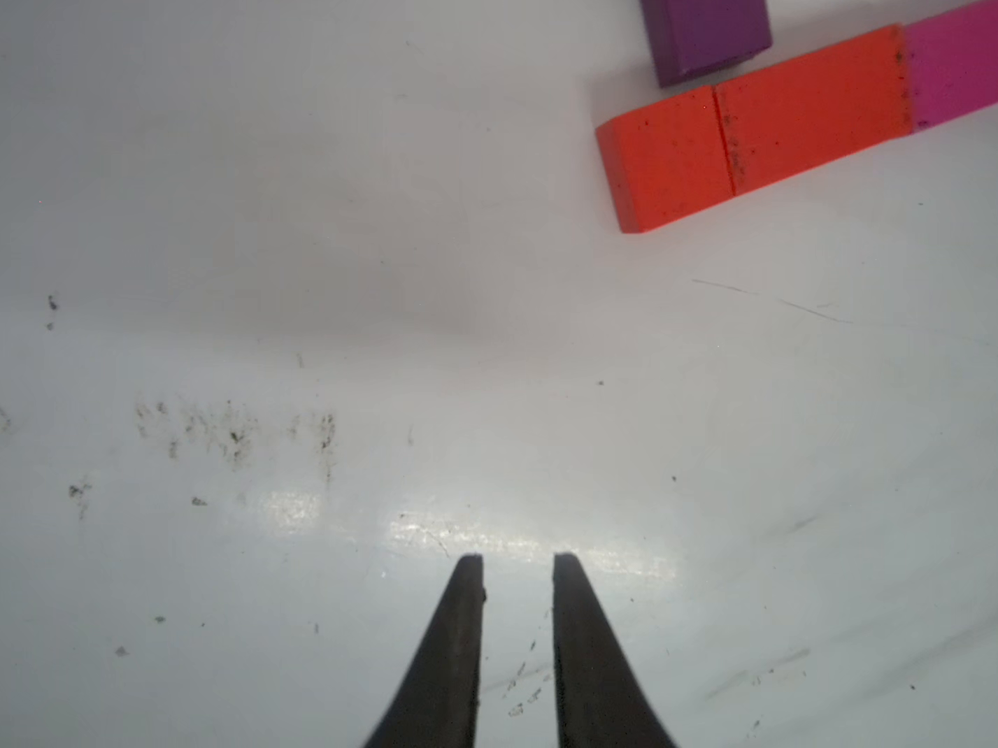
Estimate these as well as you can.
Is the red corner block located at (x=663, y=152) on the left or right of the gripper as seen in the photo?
right
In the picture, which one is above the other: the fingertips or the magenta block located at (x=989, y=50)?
the magenta block located at (x=989, y=50)
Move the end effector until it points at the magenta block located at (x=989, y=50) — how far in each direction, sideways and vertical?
13.5 cm to the right, 9.1 cm up
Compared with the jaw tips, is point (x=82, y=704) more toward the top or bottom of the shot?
bottom
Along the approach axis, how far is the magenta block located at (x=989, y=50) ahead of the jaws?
about 9.0 cm
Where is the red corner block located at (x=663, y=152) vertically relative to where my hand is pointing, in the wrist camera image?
6.9 cm up
